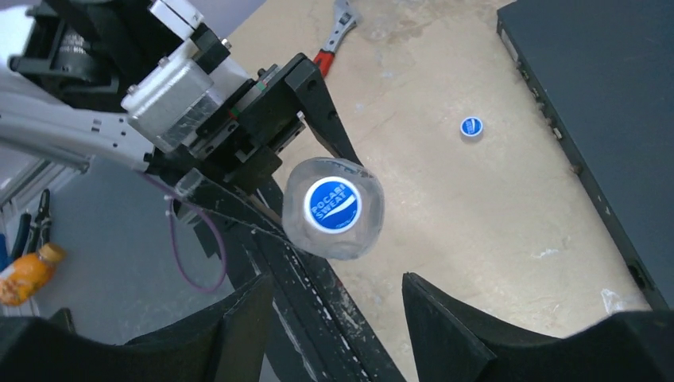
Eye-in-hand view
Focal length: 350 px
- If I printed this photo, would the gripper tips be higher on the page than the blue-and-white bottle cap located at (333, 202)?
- no
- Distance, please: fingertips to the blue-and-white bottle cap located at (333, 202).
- 4.3 centimetres
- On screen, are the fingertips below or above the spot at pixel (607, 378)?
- above
